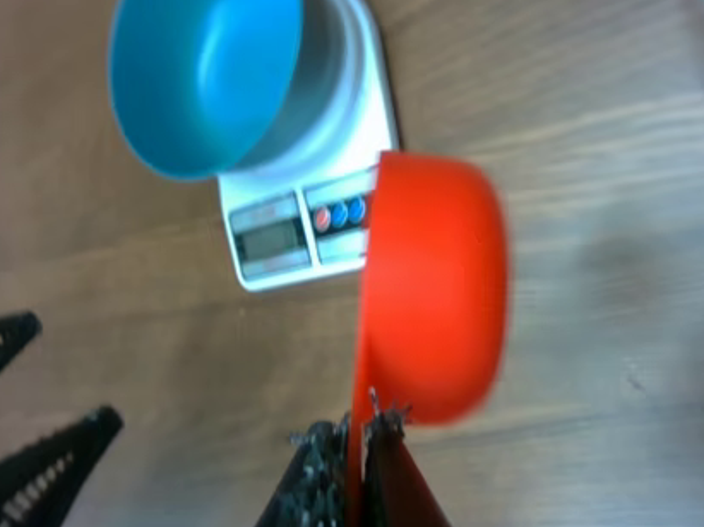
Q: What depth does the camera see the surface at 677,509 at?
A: around 28.9 centimetres
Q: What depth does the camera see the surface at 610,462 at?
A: around 30.6 centimetres
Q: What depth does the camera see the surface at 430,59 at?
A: around 36.4 centimetres
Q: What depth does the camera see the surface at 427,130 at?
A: around 36.5 centimetres
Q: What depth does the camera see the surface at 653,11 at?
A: around 29.3 centimetres
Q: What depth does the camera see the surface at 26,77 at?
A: around 63.0 centimetres
